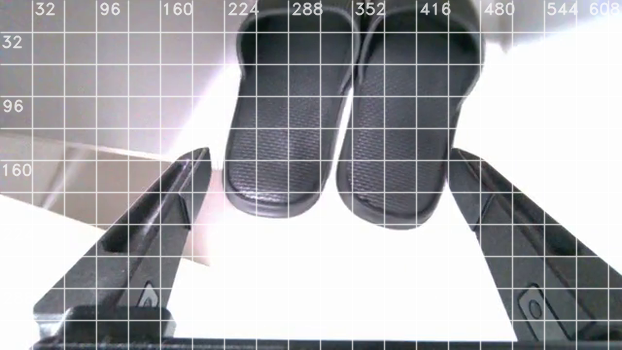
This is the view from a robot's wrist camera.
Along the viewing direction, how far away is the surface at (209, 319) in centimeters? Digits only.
29.9

